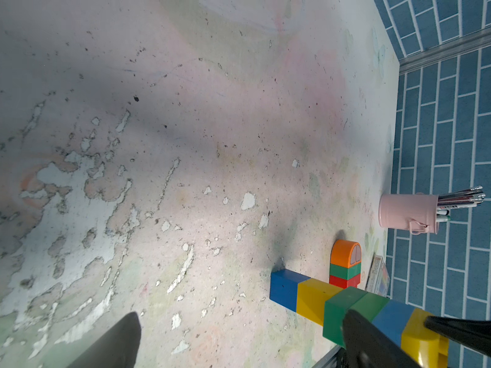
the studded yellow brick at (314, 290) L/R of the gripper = right
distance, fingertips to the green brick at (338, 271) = 32.5 cm
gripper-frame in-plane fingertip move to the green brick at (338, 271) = right 17.1 cm, down 18.5 cm
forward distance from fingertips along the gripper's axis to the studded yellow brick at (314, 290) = 9.5 cm
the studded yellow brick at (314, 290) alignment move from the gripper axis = right 7.9 cm, down 9.8 cm
